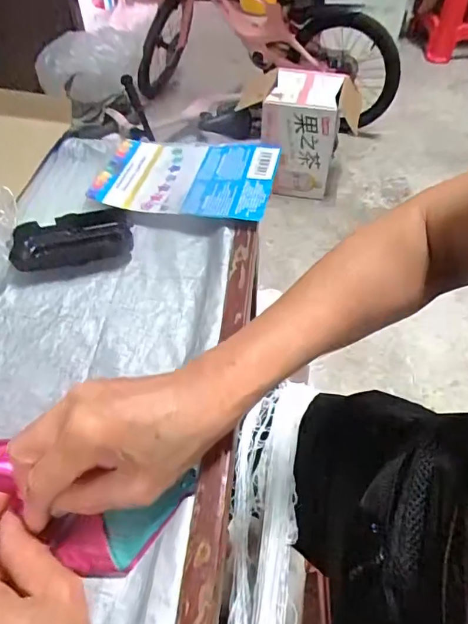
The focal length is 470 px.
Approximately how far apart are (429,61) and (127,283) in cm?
235.5

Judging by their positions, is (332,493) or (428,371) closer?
(332,493)

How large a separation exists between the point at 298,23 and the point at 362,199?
60.9cm

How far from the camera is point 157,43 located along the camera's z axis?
1776 mm

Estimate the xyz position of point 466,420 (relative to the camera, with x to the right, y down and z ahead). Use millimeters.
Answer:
(240, 113, 483)

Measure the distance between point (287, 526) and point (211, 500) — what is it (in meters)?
0.200

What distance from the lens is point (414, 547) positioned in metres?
0.316

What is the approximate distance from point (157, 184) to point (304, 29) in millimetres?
1396

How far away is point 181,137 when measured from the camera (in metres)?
1.760

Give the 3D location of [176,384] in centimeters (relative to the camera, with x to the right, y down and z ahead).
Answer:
(-3.6, 4.5, 28.9)

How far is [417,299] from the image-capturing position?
339 mm

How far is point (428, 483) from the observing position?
0.331 m

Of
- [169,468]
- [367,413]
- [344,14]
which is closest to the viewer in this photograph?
[169,468]

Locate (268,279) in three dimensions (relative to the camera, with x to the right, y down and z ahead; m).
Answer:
(0.100, -0.095, 1.360)

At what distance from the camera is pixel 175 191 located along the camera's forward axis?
477mm

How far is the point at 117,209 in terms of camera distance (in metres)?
0.464

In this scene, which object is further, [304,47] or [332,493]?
[304,47]

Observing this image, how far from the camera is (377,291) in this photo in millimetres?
326

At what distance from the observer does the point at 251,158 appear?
0.490 m

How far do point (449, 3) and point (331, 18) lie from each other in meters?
0.912

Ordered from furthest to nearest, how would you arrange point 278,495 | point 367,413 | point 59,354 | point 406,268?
point 367,413 > point 278,495 > point 59,354 > point 406,268

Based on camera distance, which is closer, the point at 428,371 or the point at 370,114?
the point at 428,371

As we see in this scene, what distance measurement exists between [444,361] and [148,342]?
107.3 centimetres
